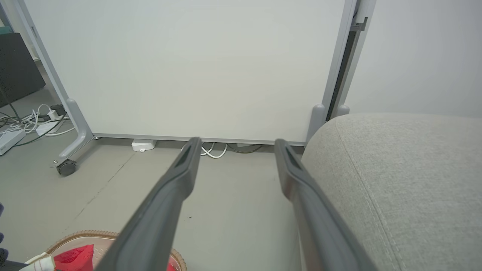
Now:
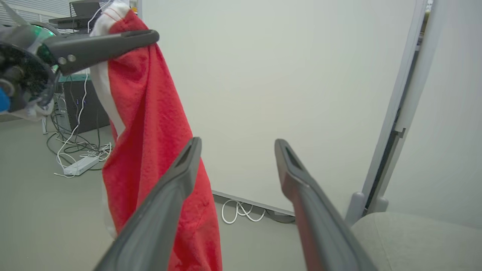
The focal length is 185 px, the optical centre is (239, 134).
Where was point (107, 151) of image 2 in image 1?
[33, 121]
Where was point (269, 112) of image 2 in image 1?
[203, 21]
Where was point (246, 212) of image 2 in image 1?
[207, 151]
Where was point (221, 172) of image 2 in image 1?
[167, 113]
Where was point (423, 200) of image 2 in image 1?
[384, 101]
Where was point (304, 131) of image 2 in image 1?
[251, 40]
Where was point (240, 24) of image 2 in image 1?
out of view
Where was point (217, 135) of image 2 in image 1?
[147, 67]
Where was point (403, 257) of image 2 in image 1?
[372, 156]
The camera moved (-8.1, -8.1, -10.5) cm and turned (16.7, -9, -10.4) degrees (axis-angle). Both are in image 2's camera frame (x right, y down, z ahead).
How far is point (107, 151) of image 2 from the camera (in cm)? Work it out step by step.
In image 1: (33, 121)
Lens distortion: too large to triangulate
Depth by eye ~ 130.4 cm
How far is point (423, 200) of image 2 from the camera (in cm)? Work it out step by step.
In image 1: (384, 101)
Lens distortion: too large to triangulate
Depth by eye ~ 61.1 cm
